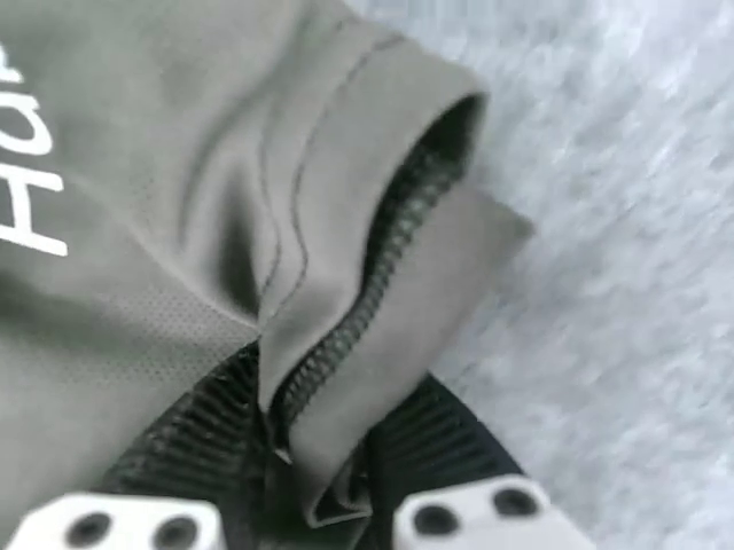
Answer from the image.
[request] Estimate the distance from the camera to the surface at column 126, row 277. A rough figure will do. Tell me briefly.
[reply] The depth is 11 cm.
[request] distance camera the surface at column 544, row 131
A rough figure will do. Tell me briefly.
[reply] Somewhere near 10 cm.
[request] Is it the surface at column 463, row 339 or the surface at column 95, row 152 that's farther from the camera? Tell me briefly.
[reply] My answer is the surface at column 463, row 339.
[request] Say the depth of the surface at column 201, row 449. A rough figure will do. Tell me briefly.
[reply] The surface at column 201, row 449 sits about 9 cm away.
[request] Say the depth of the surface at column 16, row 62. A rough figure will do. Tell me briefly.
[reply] Its depth is about 10 cm.
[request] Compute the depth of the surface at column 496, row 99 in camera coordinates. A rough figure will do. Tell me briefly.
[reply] It's about 10 cm away.
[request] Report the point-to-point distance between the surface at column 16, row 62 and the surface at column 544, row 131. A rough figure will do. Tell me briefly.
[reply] Around 10 cm, point to point.
